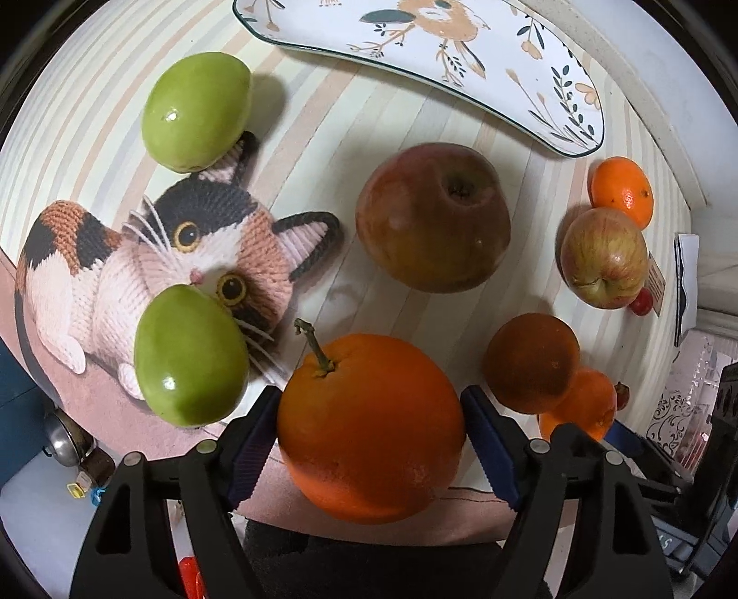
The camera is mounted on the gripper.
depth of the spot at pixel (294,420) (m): 0.088
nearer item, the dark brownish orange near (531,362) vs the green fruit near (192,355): green fruit
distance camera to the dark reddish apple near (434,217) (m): 0.086
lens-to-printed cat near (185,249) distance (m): 0.122
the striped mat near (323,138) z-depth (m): 0.126
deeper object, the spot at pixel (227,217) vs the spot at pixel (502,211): spot at pixel (227,217)
